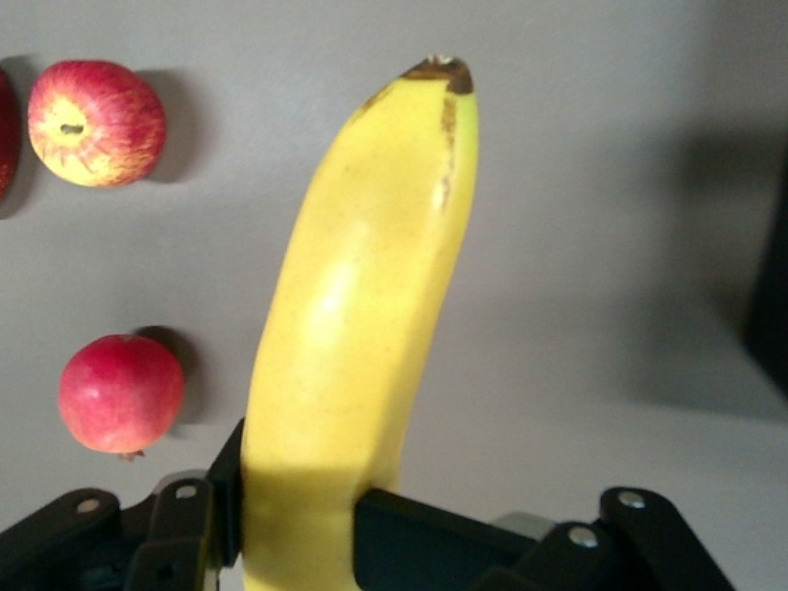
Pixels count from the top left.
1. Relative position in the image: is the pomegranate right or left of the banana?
Left.
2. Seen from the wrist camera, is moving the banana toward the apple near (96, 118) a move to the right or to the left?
Left.
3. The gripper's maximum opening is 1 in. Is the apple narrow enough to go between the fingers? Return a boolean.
False
